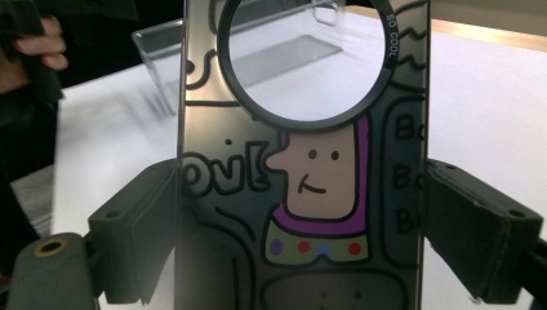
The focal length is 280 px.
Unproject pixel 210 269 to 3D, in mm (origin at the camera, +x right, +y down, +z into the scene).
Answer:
(-17, 32, 77)

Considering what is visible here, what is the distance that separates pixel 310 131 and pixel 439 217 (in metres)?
0.044

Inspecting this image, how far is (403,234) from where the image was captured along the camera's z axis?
0.251ft

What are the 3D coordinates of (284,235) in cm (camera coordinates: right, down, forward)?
(0.3, 2.2, 7.6)

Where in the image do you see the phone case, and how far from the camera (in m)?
[310, 181], 0.076 m

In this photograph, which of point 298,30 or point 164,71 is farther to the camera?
point 298,30

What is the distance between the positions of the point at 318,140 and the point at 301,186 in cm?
1.3

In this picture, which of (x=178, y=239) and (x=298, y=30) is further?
(x=298, y=30)

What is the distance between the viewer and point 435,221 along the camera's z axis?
0.260 feet

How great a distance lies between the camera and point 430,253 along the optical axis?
0.159m

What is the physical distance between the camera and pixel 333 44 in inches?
14.87

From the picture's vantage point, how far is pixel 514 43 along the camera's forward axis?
0.372 m

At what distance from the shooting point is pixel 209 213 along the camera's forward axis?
77mm

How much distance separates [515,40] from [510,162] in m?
0.284

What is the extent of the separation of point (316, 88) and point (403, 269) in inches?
10.63

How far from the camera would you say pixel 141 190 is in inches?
2.88

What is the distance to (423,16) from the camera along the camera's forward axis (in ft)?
0.249

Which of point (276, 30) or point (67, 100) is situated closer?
point (276, 30)
